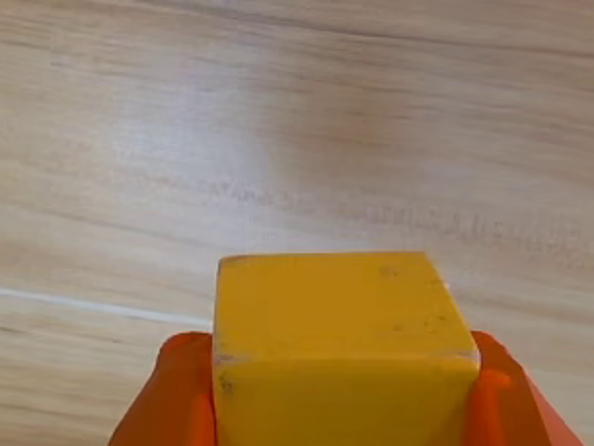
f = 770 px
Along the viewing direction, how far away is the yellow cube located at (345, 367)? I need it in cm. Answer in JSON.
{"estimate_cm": 11.9}
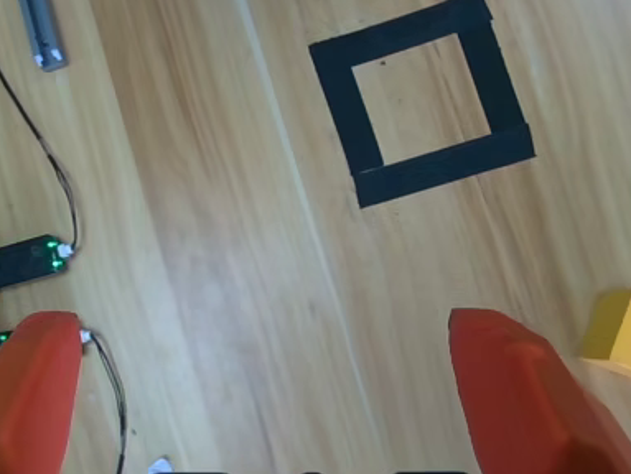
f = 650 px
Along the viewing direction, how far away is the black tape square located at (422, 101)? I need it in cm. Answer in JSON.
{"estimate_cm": 38.9}
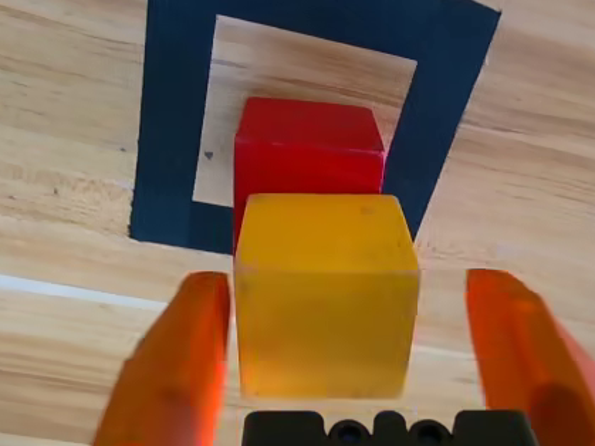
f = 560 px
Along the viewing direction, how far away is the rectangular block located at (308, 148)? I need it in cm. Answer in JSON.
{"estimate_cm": 14.4}
